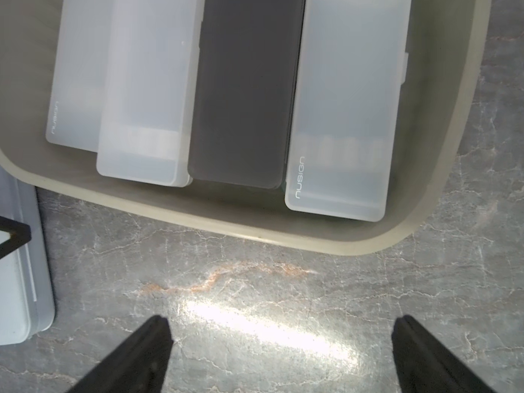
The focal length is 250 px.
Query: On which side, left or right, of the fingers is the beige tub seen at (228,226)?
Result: left
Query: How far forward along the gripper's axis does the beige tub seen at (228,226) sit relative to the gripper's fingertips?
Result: 3.0 in
